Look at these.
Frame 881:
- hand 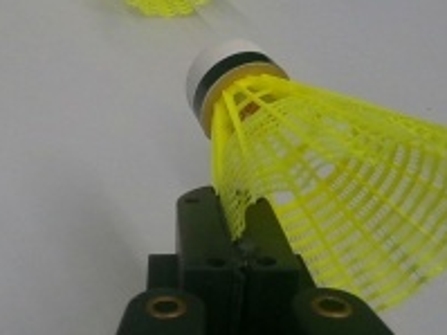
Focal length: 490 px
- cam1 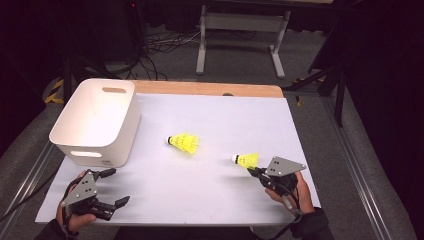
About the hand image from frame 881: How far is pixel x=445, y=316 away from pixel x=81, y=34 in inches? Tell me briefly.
approx 8.4 inches
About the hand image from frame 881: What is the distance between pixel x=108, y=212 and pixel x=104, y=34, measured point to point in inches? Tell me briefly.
Roughly 4.4 inches.
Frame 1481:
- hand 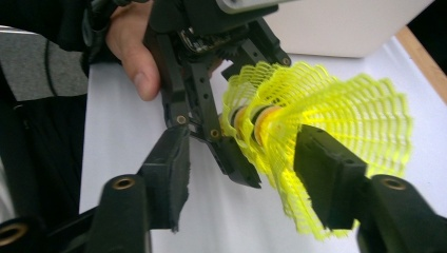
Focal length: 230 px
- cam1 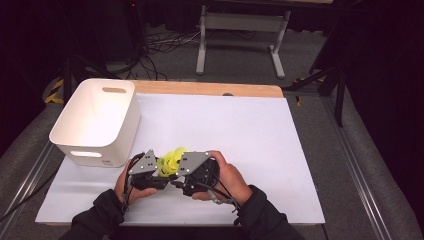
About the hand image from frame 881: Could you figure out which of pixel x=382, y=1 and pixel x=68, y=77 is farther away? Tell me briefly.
I think pixel x=382, y=1.
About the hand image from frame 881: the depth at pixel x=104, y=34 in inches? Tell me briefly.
10.1 inches, roughly.
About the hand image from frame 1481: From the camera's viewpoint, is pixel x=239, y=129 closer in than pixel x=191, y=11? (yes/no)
No.
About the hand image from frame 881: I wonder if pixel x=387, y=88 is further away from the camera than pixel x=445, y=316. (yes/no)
Yes.
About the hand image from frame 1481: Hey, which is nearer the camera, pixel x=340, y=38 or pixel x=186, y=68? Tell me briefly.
Pixel x=186, y=68, it seems.
